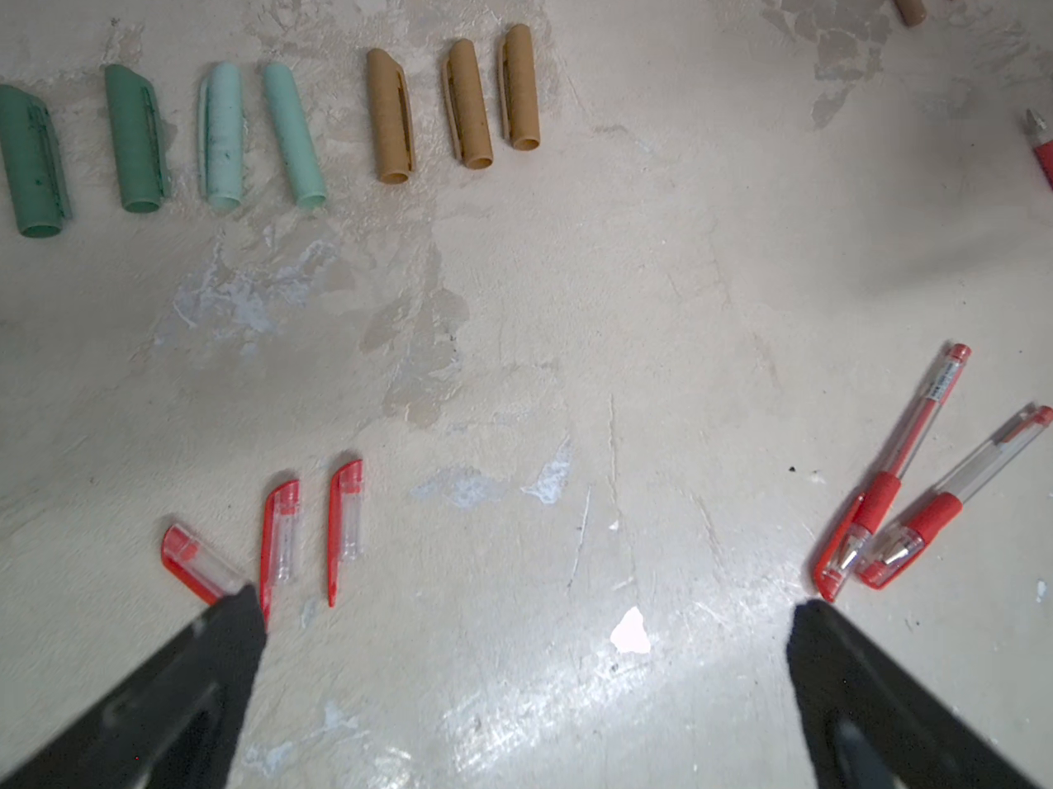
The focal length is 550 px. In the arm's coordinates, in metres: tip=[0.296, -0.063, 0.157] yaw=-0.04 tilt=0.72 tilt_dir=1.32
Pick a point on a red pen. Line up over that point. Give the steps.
Red pen: at (865, 514)
Going straight down, the gripper lands at: (454, 530)
Offset right in the picture ≈ 0.196 m
Offset up in the picture ≈ 0.002 m
Picture right, in the arm's axes = (cos(yaw), sin(yaw)) = (cos(-0.04), sin(-0.04)) = (0.999, -0.040)
Picture up, in the arm's axes = (-sin(yaw), cos(yaw)) = (0.040, 0.999)
Move = offset right · picture right + offset up · picture up = 0.196 · (0.999, -0.040) + 0.002 · (0.040, 0.999) = (0.196, -0.006) m
New position = tip + move = (0.296, -0.063) + (0.196, -0.006) = (0.492, -0.069) m
Distance to move = √(0.196² + (-0.006)²) = 0.196 m
Lined up before moving (within 0.02 m)? 0.196 ≥ 0.02, so no
